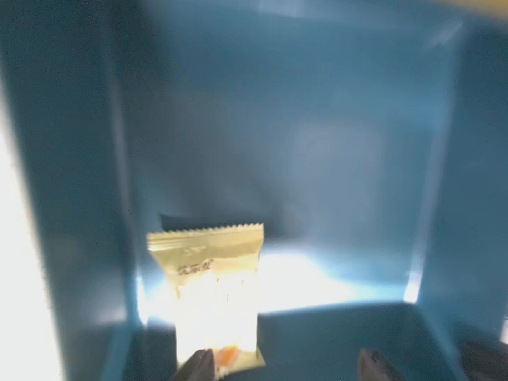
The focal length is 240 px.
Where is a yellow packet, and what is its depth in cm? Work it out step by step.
Location: (206, 259)
Opposite edges: (204, 229), (218, 378)
Size in the image = sqrt((218 - 204)^2 + (378 - 229)^2) = 150 px
True size ≈ 8.9 cm
Depth = focal length * true size / size in the image = 240 * 8.9 / 150 = 14.2 cm
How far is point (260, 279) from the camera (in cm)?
15.4
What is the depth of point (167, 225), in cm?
13.4
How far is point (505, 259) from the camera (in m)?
0.129
